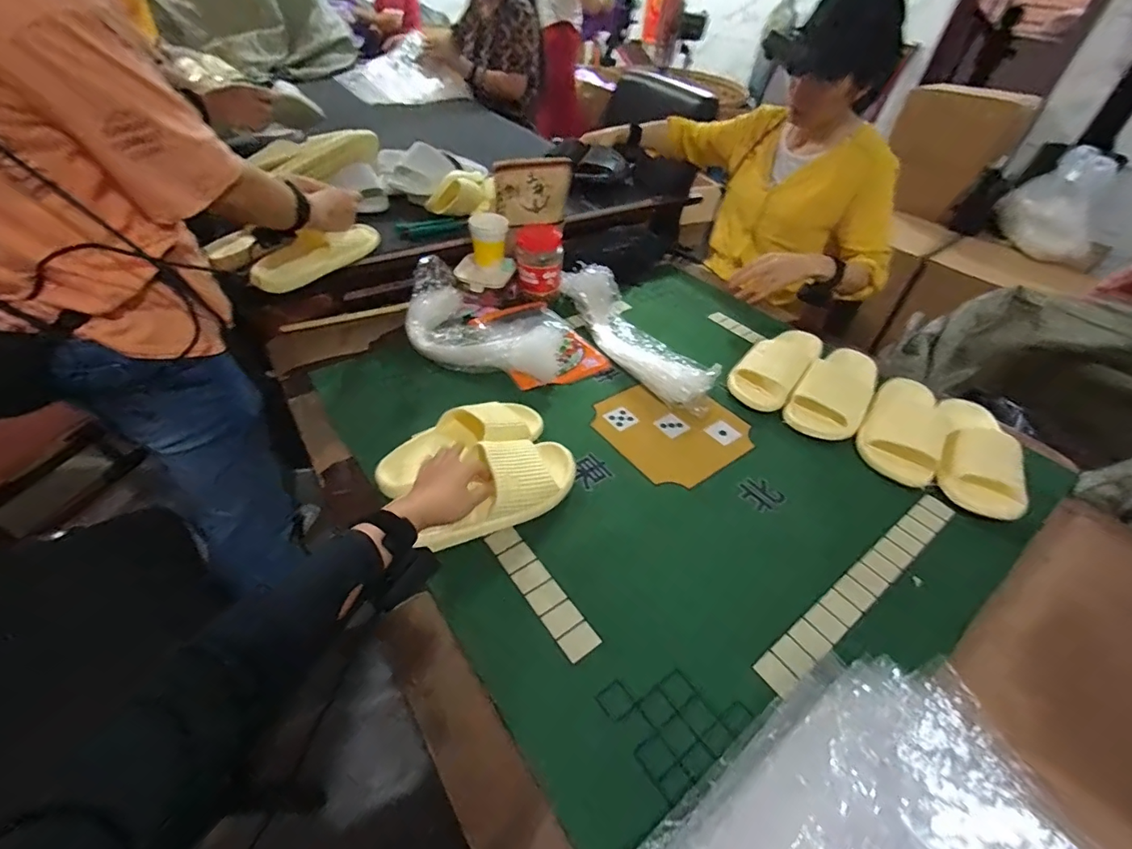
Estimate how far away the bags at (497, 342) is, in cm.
89.3
